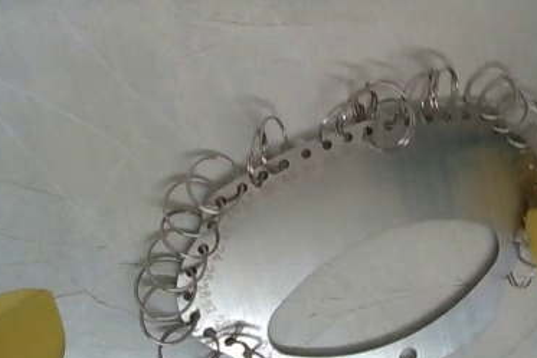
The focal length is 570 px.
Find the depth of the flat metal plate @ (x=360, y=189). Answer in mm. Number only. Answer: 244
